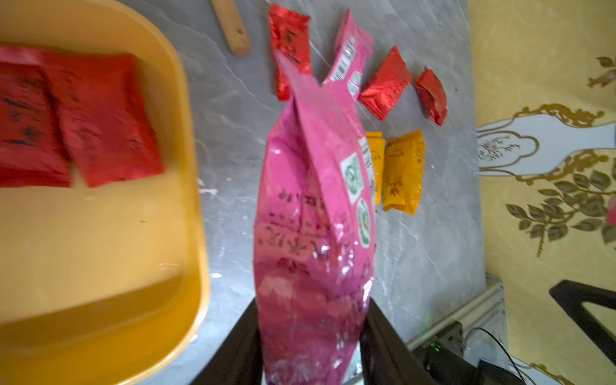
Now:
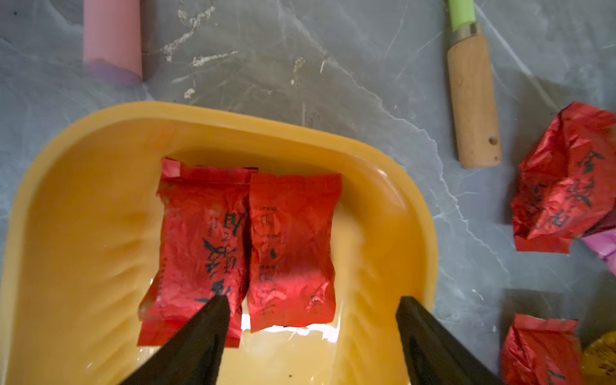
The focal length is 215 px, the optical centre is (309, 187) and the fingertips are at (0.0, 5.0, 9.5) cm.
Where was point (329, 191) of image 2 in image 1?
[123, 62]
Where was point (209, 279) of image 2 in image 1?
[16, 126]
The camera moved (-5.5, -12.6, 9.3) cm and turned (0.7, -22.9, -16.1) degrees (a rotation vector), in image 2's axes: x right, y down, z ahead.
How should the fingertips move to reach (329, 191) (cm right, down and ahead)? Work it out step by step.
Same point in image 1: (123, 62)
Lens distortion: small, but non-square pixels can throw off triangulation
Depth ~ 13.0 cm
Right of the camera = (x - centre x) * depth / focal length = (329 - 309) * 13.0 / 215 = 1.2 cm
Down from the camera = (y - centre y) * depth / focal length = (191 - 187) * 13.0 / 215 = 0.2 cm
Offset = (right, down, depth) - fingertips = (1.2, 0.2, 13.0) - (0.0, 5.0, 9.5) = (1.2, -4.8, 3.5) cm
If I closed now, would that point be between the fingertips? no
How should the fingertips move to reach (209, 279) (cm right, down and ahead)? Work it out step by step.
Same point in image 1: (16, 126)
Lens distortion: small
Without the rotation = (16, 126) rotated by (-0.7, 22.9, 16.1) degrees = (198, 102)
Shift in y = 102 - 279 = -177 px
Pixels from centre = 102 - 187 = -85 px
Depth = (focal length * move down - pixels from centre * move ahead) / shift = (215 * (-12.6) - (-85) * 9.3) / (-177) = (-2709 - (-790.5)) / (-177) = -1918.5 / (-177) = 10.8 cm
Right of the camera ~ -5.0 cm
Down from the camera ~ 4.4 cm
Offset = (right, down, depth) - fingertips = (-5.0, 4.4, 10.8) - (0.0, 5.0, 9.5) = (-5.0, -0.6, 1.3) cm
If I closed now, would that point be between the fingertips? no
